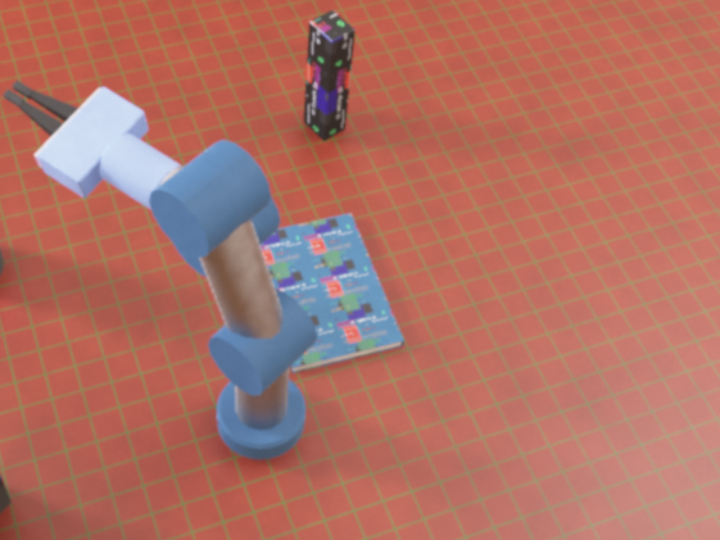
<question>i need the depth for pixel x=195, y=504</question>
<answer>About 1.28 metres</answer>
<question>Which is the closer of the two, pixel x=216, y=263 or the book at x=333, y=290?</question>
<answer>Pixel x=216, y=263</answer>
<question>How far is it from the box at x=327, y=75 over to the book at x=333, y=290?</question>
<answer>About 0.29 metres</answer>
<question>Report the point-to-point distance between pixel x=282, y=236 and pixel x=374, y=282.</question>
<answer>About 0.14 metres</answer>
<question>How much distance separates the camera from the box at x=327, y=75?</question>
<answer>About 1.51 metres</answer>
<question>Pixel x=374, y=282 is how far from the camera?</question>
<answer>About 1.46 metres</answer>
